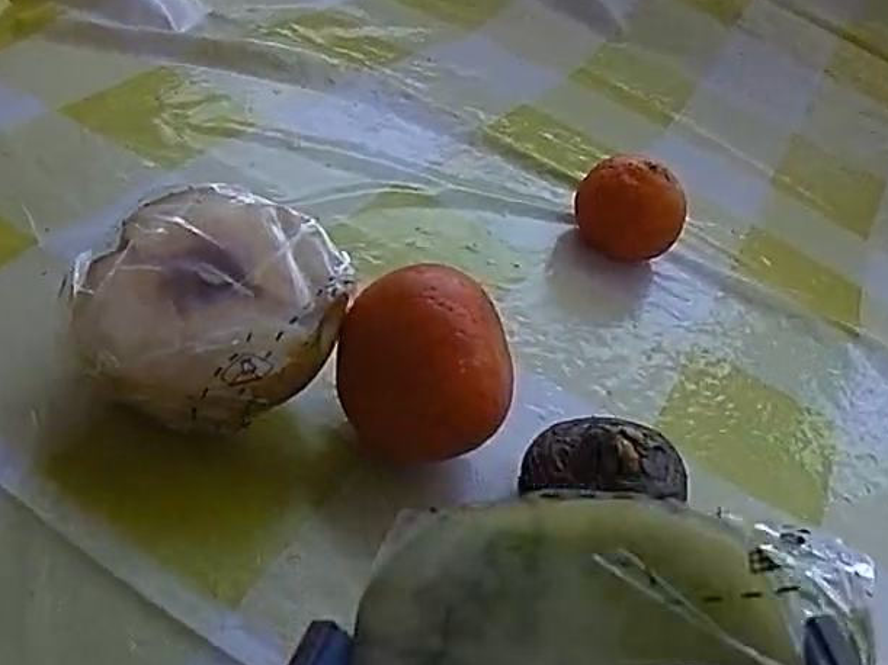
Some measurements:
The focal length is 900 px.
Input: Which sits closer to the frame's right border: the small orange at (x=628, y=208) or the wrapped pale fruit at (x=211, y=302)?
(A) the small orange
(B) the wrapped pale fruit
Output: A
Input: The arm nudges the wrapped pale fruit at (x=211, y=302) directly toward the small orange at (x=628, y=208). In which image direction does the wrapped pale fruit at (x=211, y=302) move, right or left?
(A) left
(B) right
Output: B
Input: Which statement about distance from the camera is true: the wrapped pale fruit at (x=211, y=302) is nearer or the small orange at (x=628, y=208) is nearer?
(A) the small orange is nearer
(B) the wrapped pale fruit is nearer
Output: B
